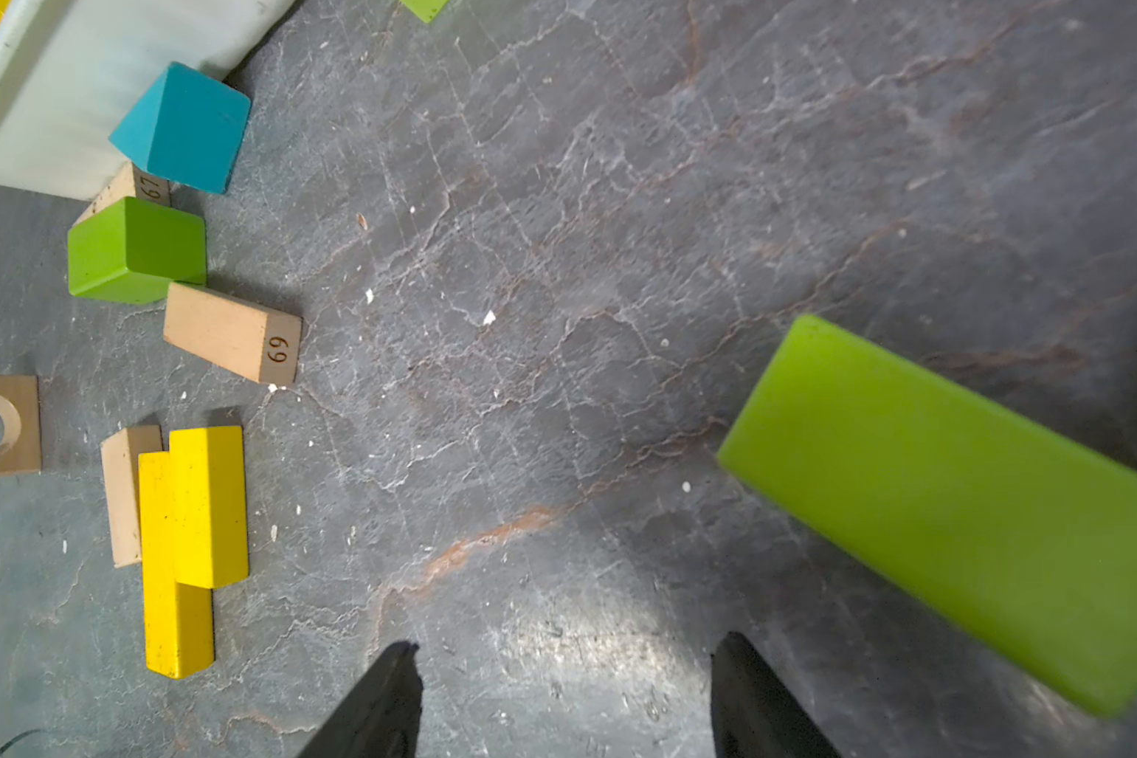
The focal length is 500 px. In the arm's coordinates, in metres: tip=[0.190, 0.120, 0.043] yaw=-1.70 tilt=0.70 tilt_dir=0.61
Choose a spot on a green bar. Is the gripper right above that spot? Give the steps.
Green bar: pixel (989, 506)
Where the gripper would land: (633, 614)
Error right in the picture: about 0.065 m
Error up in the picture: about 0.037 m
Picture right, in the arm's axes = (cos(yaw), sin(yaw)) = (cos(-1.70), sin(-1.70)) = (-0.129, -0.992)
Picture up, in the arm's axes = (-sin(yaw), cos(yaw)) = (0.992, -0.129)
Move = error right * picture right + error up * picture up = 0.065 * (-0.129, -0.992) + 0.037 * (0.992, -0.129) = (0.028, -0.069) m
New position = tip + move = (0.190, 0.120) + (0.028, -0.069) = (0.218, 0.051) m
Distance to move = sqrt(0.028^2 + (-0.069)^2) = 0.074 m
Lined up (within 0.02 m)? 0.074 >= 0.02, so no
